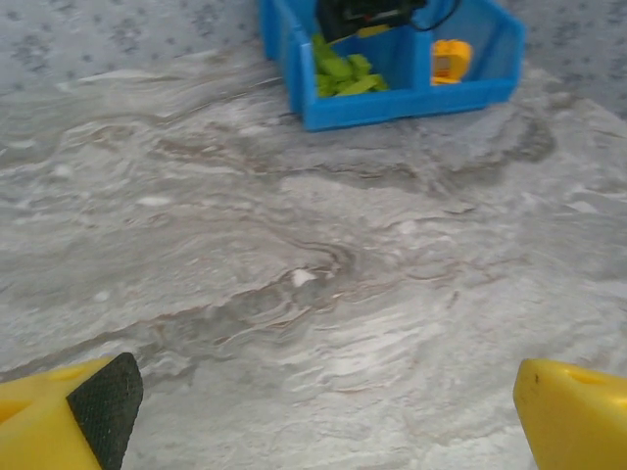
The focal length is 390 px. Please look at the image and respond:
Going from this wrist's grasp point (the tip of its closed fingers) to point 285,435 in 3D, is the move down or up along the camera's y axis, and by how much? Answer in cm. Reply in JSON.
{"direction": "down", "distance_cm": 11.7}

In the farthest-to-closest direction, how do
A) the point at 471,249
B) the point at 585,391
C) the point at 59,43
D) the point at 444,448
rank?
the point at 59,43, the point at 471,249, the point at 444,448, the point at 585,391

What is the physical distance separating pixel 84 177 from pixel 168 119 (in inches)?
4.96

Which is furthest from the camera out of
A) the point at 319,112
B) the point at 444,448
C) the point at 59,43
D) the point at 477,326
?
the point at 59,43

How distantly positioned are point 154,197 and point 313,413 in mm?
272

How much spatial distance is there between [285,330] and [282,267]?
0.211ft

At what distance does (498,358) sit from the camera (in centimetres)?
34.3

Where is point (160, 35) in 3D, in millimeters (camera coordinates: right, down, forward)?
(-229, -289, 551)

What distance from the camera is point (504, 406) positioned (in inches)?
12.56

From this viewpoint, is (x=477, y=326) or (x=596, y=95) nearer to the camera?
(x=477, y=326)

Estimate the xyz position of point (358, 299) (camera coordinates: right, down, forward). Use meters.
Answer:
(0.038, 0.060, 0.364)

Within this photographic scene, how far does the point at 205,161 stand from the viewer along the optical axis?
1.474ft

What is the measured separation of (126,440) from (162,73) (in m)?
0.555

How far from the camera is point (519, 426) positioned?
1.020 feet

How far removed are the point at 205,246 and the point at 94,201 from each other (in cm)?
13.2

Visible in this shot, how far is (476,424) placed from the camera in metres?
0.308

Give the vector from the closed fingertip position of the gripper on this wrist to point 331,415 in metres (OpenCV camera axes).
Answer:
(0.009, 0.107, 0.209)

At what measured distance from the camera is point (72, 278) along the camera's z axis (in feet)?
1.134

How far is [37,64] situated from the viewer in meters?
0.490

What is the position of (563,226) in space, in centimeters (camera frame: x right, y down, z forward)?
(28.8, -1.0, 44.6)

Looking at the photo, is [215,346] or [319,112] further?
[319,112]

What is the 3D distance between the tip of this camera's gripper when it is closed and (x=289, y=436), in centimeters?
23.0

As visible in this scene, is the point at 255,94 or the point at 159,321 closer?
the point at 159,321

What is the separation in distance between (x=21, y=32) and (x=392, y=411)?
588 mm

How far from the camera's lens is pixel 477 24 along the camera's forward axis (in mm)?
553

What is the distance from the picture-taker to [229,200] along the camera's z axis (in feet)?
1.371

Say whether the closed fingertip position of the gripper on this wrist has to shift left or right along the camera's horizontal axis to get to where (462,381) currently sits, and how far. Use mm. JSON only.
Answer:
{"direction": "right", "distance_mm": 123}
